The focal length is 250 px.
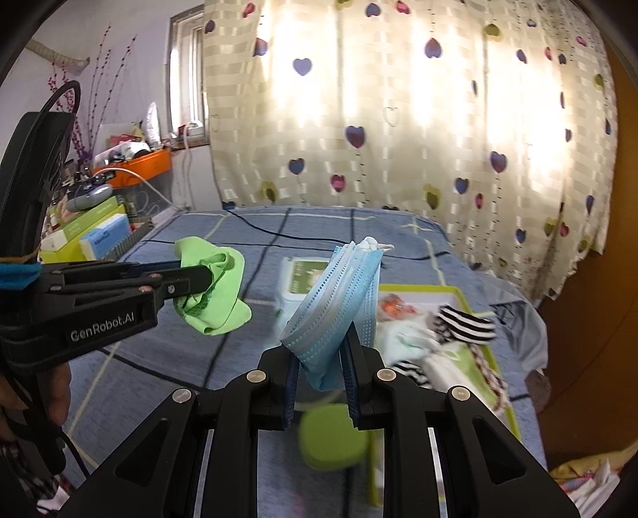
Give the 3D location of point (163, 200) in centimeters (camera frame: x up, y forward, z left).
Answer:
(23.1, 70.4, 53.1)

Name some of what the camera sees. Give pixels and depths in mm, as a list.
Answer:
- yellow-green tray (451, 291): 331 mm
- round green lid (331, 442): 143 mm
- curtain (398, 118): 492 mm

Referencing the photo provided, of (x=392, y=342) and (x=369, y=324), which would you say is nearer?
(x=369, y=324)

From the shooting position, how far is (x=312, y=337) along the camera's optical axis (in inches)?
4.02

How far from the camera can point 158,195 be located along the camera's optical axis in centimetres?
67.5

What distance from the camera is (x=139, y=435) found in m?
0.043

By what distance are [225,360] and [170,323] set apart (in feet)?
0.376

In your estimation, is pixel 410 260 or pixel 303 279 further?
pixel 410 260

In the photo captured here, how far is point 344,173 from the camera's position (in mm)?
617

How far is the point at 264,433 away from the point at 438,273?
1.233 feet

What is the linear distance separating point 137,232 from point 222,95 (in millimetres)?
415

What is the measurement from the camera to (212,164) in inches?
25.67

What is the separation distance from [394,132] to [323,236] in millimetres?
312

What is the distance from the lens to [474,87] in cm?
38.3

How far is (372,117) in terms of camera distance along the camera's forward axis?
514mm

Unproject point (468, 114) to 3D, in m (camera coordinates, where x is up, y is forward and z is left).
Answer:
(0.374, 0.427, -0.369)

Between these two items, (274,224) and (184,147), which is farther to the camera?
(184,147)

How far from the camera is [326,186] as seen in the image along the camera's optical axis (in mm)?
621
